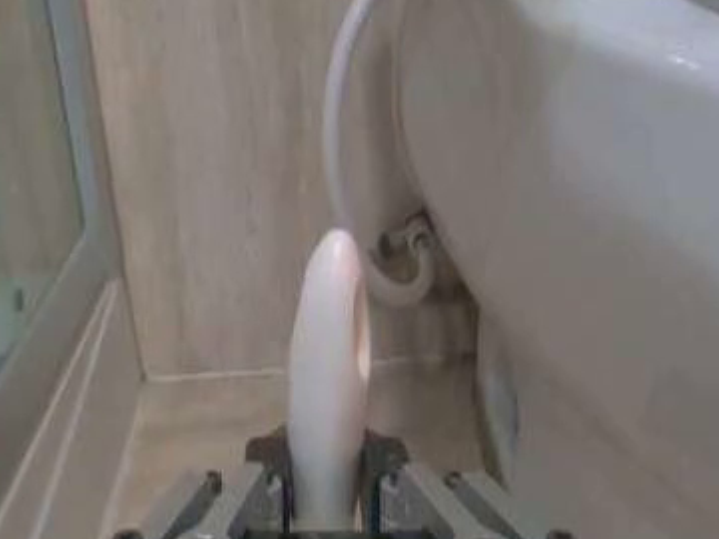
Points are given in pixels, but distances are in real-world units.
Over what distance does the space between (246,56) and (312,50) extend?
75 millimetres

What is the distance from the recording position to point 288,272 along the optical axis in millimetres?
804

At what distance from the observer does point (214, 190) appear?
75.9 centimetres

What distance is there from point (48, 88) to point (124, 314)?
0.733 ft

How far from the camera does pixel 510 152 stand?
400 millimetres

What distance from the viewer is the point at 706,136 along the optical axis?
0.259 metres

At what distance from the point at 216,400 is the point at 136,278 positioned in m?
0.150

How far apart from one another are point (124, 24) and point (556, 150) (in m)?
0.537

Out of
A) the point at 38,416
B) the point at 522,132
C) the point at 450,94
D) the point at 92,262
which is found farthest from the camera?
the point at 92,262

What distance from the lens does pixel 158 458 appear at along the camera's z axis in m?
0.720

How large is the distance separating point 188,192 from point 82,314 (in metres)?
0.184

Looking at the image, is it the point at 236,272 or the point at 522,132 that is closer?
the point at 522,132

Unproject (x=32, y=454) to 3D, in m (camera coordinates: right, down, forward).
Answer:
(-0.345, 0.146, 0.651)

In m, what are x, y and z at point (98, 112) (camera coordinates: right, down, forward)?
(-0.309, -0.138, 0.732)

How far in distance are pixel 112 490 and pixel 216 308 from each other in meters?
0.206

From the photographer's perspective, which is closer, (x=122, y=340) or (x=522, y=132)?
(x=522, y=132)

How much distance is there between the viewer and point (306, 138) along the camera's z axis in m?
0.758

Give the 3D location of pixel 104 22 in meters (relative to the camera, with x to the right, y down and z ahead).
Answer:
(-0.291, -0.209, 0.704)

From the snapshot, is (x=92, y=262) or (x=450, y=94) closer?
(x=450, y=94)

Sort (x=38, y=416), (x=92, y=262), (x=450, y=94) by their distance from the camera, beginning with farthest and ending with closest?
1. (x=92, y=262)
2. (x=38, y=416)
3. (x=450, y=94)

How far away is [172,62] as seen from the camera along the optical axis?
28.25 inches

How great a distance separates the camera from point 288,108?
74.6cm

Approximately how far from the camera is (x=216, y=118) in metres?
0.737
